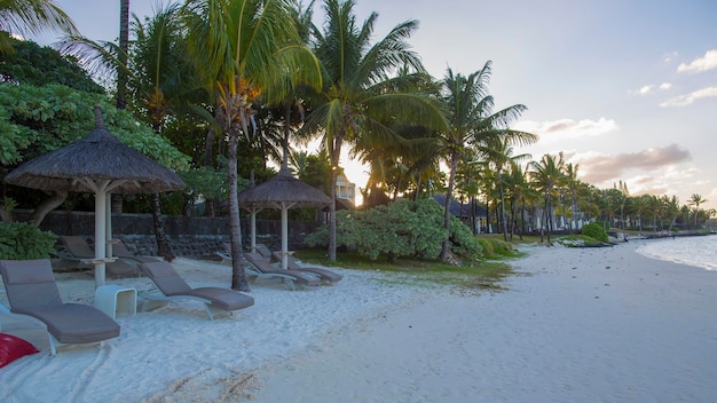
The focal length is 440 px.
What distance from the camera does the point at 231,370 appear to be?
4164 mm

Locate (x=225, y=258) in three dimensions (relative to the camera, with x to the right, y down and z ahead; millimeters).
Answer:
(-3623, 1539, 11875)

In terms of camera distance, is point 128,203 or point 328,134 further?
point 128,203

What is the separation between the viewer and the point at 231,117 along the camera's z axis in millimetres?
7828

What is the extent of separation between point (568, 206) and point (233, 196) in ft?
201

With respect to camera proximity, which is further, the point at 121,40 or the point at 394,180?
the point at 394,180

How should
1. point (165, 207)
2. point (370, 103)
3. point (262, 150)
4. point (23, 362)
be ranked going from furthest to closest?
point (262, 150), point (165, 207), point (370, 103), point (23, 362)

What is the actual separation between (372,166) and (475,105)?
5275 millimetres

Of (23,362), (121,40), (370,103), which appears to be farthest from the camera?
(370,103)

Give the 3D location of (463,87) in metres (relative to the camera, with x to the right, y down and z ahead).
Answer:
(3.78, -4.11, 15.76)

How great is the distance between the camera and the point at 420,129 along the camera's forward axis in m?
16.8

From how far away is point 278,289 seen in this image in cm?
866

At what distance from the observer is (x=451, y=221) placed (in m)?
16.9

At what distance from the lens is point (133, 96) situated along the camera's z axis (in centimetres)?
1170

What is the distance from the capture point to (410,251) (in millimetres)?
13984

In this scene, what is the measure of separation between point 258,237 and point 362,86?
714 cm

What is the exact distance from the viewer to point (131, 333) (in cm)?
508

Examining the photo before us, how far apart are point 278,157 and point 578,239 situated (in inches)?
1066

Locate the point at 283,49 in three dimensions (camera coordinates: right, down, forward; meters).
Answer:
(-1.49, -3.01, 8.69)

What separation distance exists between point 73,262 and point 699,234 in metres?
90.3

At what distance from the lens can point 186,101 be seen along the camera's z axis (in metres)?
12.3

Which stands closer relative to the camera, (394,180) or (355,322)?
(355,322)

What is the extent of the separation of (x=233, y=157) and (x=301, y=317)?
127 inches
